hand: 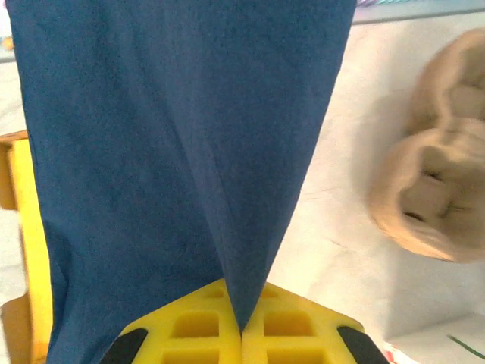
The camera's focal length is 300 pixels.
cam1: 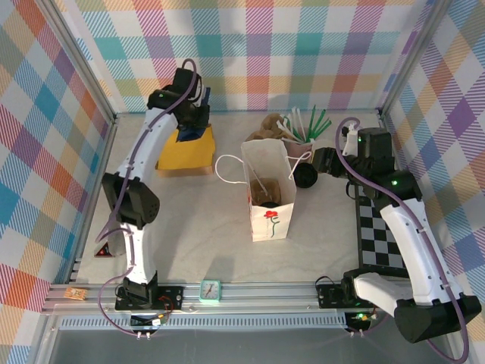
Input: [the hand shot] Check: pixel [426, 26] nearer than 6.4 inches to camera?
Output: No
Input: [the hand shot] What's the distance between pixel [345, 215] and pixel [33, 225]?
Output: 12.4 inches
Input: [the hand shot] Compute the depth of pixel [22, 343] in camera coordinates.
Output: 9.9 inches
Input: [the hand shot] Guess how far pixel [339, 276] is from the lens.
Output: 12.5 inches
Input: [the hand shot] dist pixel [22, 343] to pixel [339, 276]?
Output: 11.9 inches
